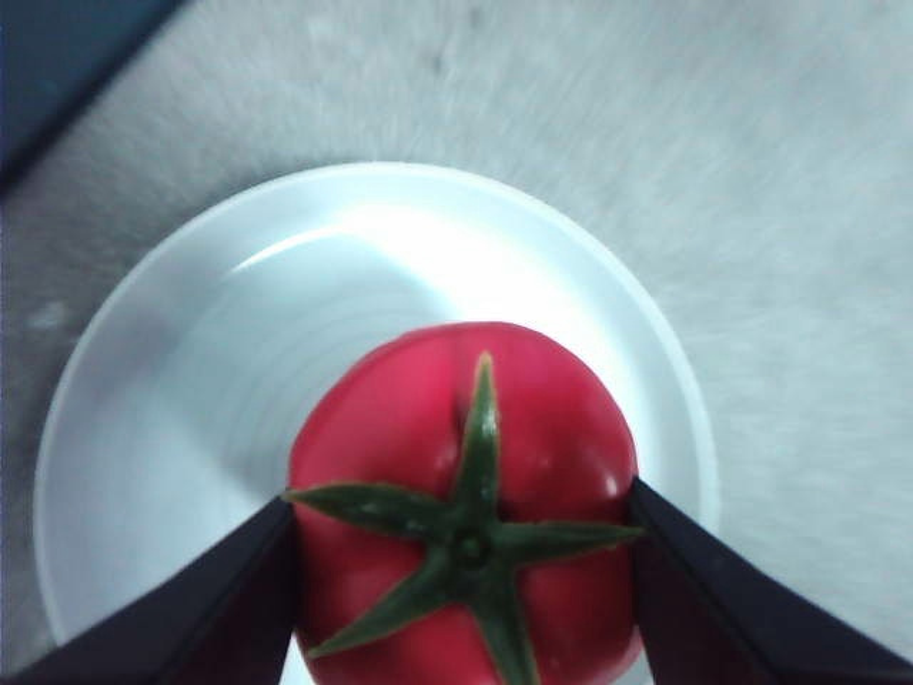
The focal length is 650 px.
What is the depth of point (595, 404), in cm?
10.8
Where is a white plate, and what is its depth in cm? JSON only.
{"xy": [194, 377], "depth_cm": 19.4}
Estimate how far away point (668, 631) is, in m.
0.088
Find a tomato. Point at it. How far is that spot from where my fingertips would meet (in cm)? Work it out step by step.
Where the fingertips would meet: at (472, 498), depth: about 12.3 cm
Tomato: at (495, 393), depth: about 10.2 cm
Forward = object depth - fingertip depth = 10.2 - 12.3 = -2.1 cm
Right of the fingertips: about 0.4 cm
Down from the fingertips: about -2.2 cm
Distance = sqrt(forward^2 + right^2 + down^2) = sqrt((-2.1)^2 + 0.4^2 + (-2.2)^2) = 3.1 cm
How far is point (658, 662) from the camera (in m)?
0.093
